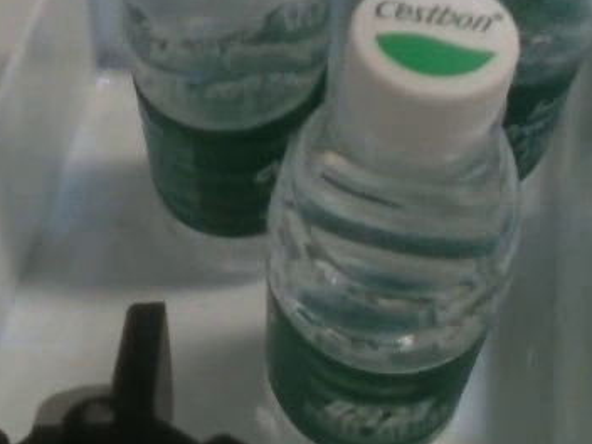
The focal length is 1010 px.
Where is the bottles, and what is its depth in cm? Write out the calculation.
Location: (389, 254)
Edge pixels: (268, 214), (517, 221)
Span in the image = sqrt((517 - 268)**2 + (221 - 214)**2) = 249 px
Actual span ~ 5.5 cm
Distance from the camera = focal length * actual span / span in the image = 1010 * 5.5 / 249 = 22.3 cm
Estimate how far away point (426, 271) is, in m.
0.22
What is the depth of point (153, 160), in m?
0.33
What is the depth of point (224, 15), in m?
0.26
